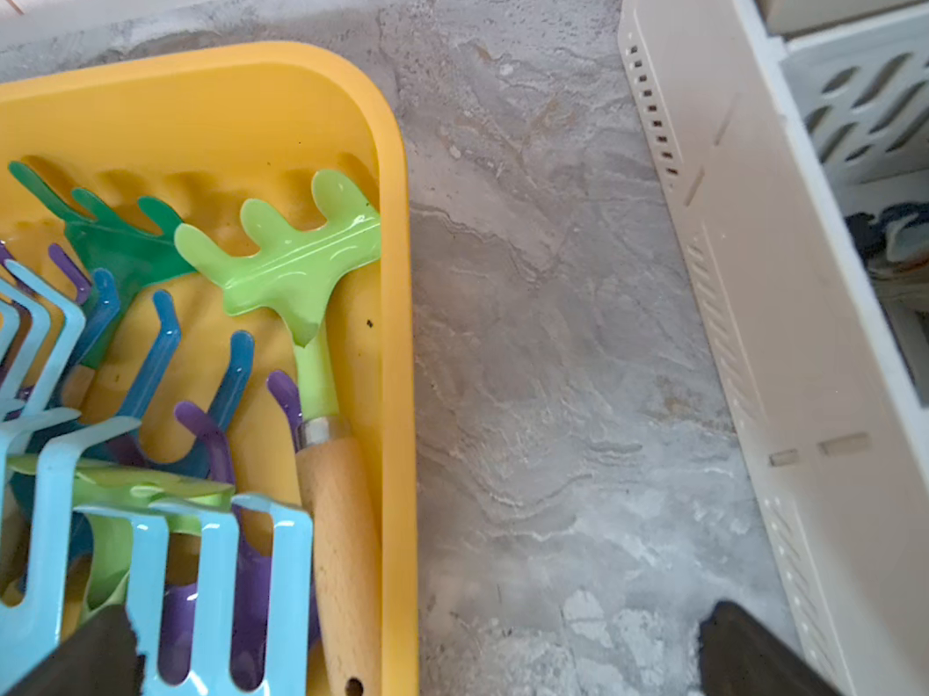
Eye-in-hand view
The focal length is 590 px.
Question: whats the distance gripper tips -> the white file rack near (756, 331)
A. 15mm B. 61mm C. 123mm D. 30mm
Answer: C.

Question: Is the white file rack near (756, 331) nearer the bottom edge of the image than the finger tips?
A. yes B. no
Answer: B.

